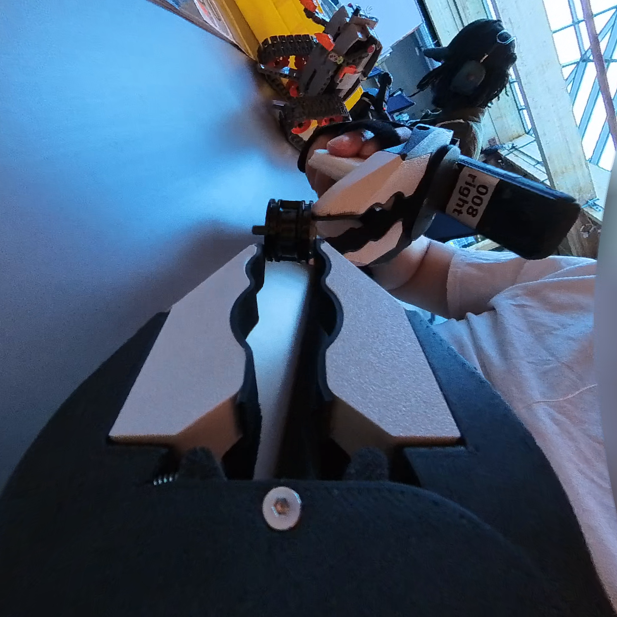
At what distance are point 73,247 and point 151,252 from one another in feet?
0.128

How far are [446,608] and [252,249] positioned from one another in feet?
0.343

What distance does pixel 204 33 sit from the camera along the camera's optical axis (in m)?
0.329

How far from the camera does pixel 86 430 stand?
0.066 metres

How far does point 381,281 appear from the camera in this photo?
18.64 inches

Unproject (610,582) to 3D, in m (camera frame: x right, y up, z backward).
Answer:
(0.169, -0.150, -0.212)

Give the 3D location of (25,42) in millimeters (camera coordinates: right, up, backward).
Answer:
(-135, 128, -140)

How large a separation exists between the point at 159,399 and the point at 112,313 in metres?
0.083

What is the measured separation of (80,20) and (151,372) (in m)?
0.234

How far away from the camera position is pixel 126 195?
163mm

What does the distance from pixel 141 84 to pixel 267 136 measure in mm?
190

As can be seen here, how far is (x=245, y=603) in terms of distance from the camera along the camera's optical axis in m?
0.045

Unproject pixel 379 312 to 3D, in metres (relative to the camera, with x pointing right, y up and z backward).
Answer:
(0.020, 0.000, -0.096)

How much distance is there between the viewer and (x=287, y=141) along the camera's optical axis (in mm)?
434

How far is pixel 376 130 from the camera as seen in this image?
0.207m

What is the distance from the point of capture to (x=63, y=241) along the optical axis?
12.7cm

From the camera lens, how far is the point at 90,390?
0.073 meters

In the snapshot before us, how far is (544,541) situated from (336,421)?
0.119 feet
